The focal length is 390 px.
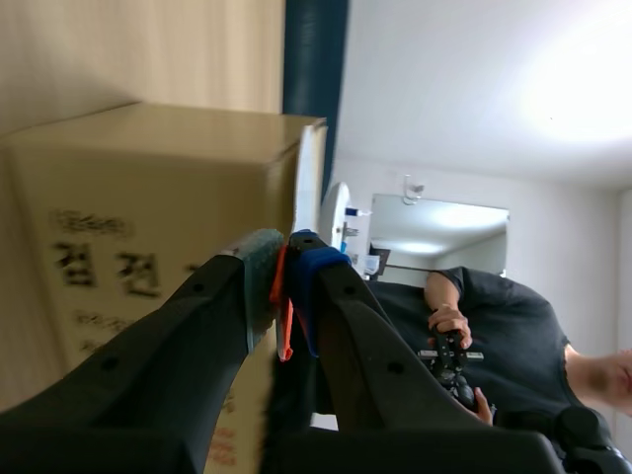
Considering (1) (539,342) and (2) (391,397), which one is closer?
(2) (391,397)

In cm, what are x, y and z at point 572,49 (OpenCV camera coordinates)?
(92.4, -68.3, 140.7)

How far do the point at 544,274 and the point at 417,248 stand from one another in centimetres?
108.6

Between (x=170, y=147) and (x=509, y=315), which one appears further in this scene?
(x=509, y=315)

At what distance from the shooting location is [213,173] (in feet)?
0.39

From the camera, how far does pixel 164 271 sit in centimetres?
13.7

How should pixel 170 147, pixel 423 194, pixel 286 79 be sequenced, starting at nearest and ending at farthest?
pixel 170 147
pixel 286 79
pixel 423 194

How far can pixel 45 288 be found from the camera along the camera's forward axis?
6.10 inches

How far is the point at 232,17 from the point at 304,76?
241 millimetres

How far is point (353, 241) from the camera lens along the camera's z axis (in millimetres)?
2716

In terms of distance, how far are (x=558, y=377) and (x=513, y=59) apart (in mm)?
1181

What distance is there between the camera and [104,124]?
0.15m

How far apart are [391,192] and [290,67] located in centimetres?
229.3

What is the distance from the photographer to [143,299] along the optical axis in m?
0.14

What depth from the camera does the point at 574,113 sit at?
1797 millimetres

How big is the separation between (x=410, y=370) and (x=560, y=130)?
2320 millimetres

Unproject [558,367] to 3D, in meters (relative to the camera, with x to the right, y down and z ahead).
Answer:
(0.673, 0.380, 1.088)

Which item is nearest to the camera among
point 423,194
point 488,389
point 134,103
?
point 134,103

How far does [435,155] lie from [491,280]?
1500mm

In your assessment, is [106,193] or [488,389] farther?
[488,389]

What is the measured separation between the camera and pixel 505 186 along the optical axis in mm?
2669

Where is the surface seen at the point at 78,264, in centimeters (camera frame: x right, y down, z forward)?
(-9.1, 1.1, 14.2)

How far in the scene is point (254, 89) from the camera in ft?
1.31
